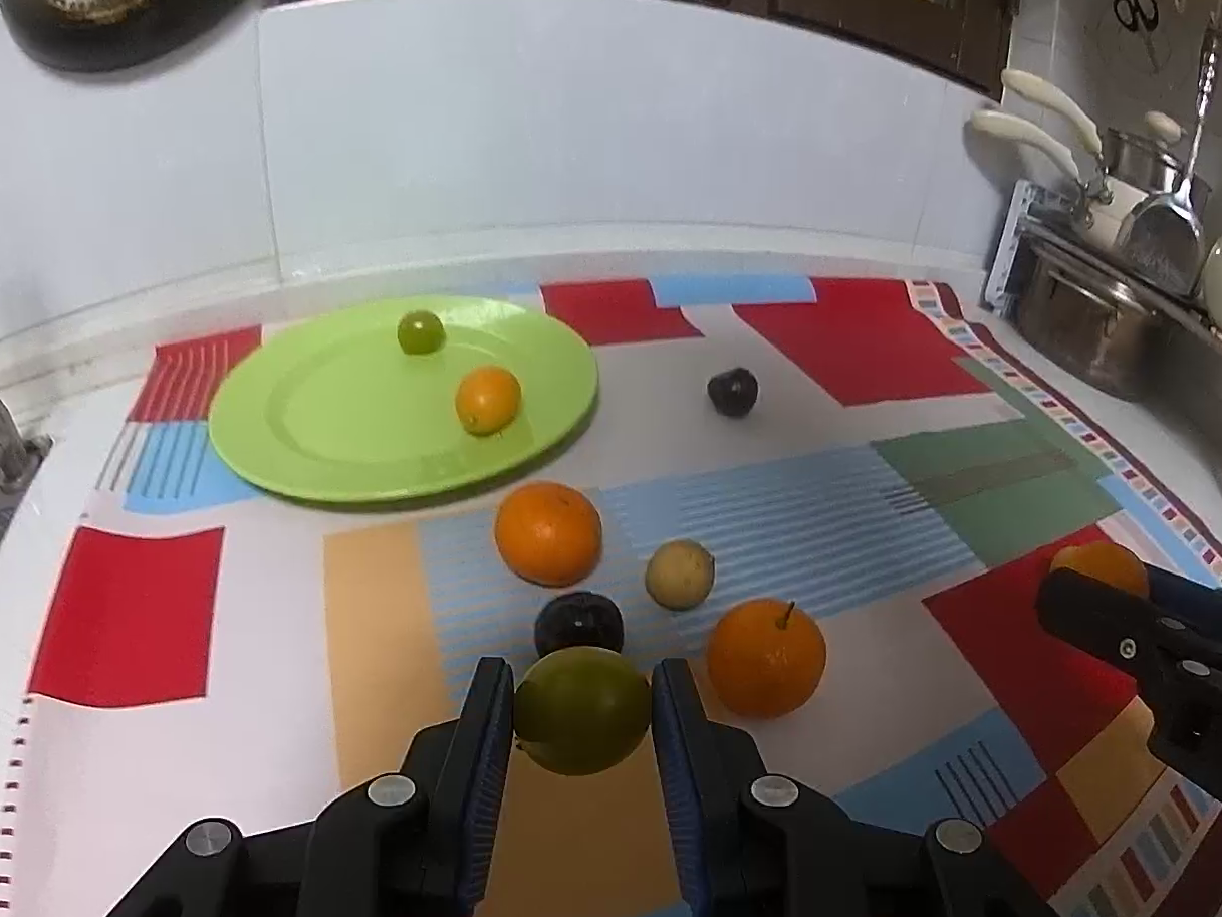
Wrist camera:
(1) please estimate depth for the tan fruit near x=680, y=574
[centimetres] Just the number.
Solution: 22.4
(2) please estimate depth for the green plate
[centimetres] Just the number.
Solution: 32.0
(3) Quick check: width of the tan fruit near x=680, y=574? [centimetres] Just the number.
Solution: 2.6
